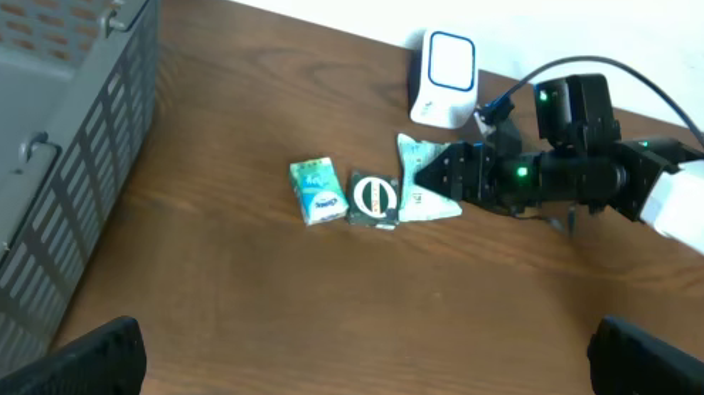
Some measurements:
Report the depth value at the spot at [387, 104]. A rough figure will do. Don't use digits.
Sixty-eight centimetres

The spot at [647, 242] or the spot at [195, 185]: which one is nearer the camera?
The spot at [195, 185]

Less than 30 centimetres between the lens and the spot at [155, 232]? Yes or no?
No

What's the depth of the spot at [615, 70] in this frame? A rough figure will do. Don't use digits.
Seventy-five centimetres

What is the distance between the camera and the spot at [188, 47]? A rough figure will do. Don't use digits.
Sixty-three centimetres

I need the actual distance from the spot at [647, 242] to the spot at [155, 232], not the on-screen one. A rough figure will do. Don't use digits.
Seventy centimetres

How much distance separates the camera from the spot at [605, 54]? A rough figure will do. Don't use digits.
Seventy-three centimetres

